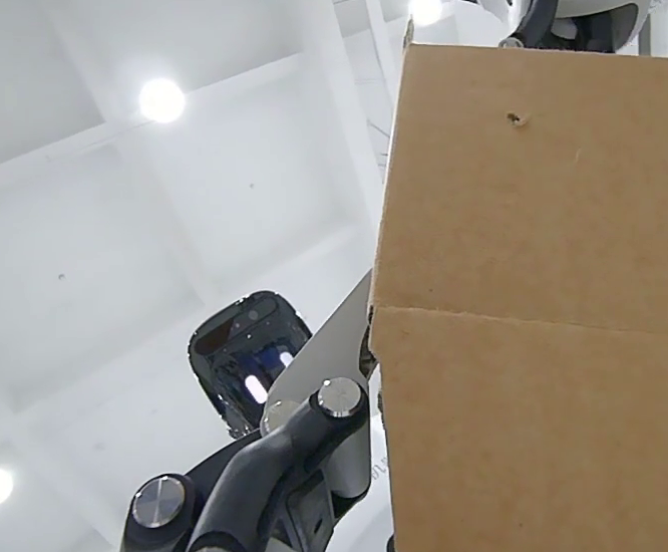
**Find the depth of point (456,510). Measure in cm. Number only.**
6.3

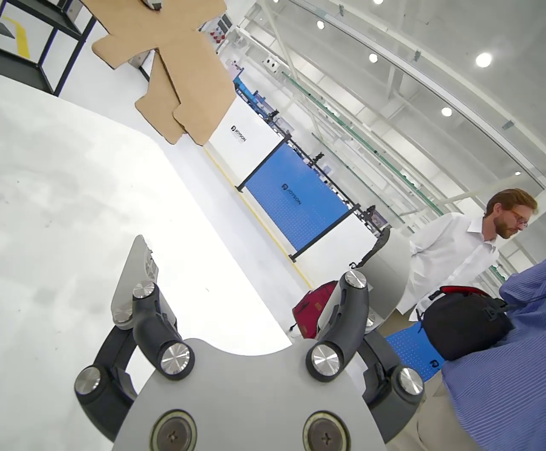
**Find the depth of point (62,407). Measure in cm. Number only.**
16.1

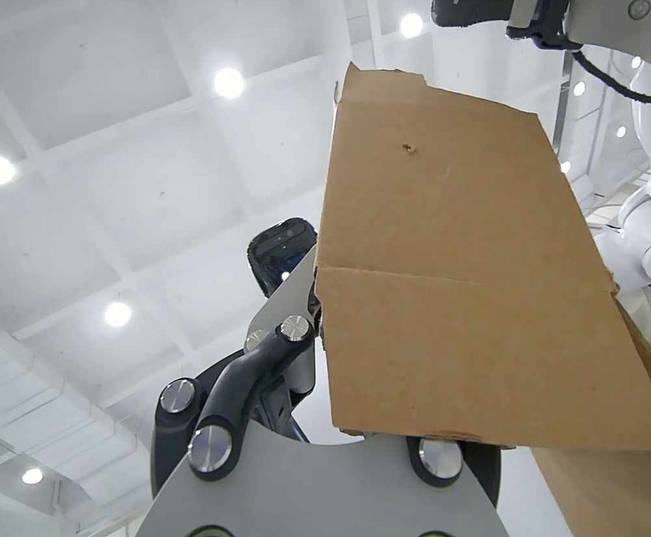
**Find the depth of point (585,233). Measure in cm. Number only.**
8.2

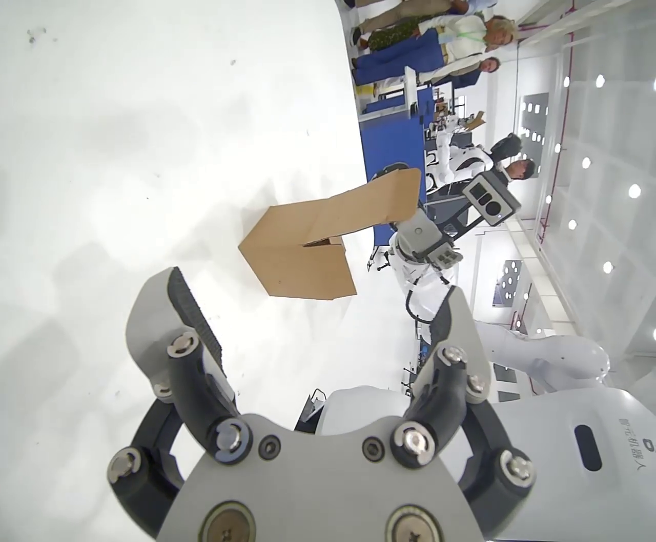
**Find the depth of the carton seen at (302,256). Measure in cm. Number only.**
23.8

